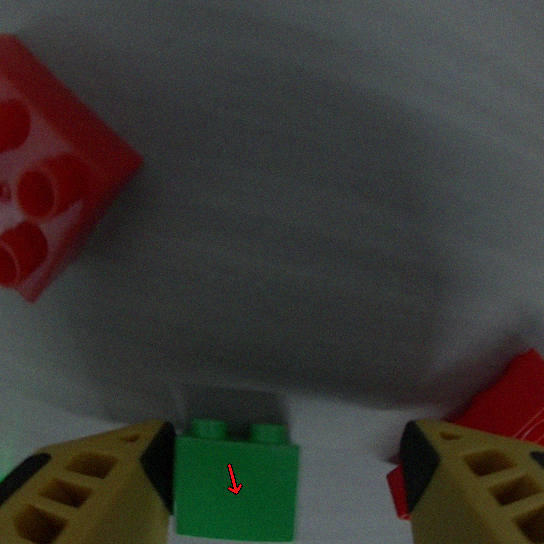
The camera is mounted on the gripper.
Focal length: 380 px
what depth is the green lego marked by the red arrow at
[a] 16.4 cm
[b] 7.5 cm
b
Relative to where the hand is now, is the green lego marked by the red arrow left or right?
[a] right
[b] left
b
